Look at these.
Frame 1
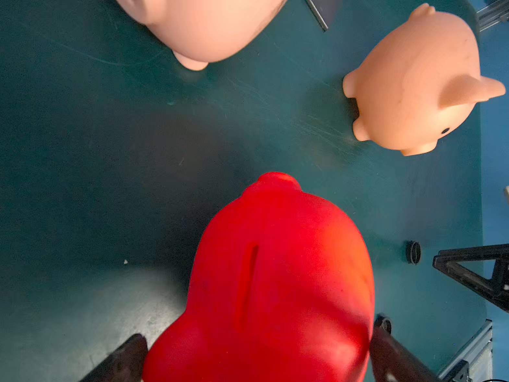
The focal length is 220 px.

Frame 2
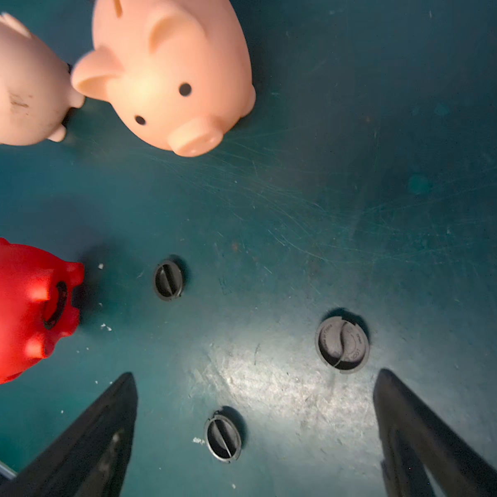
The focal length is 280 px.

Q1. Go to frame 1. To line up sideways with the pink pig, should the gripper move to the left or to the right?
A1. right

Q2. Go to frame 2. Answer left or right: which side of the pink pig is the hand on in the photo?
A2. right

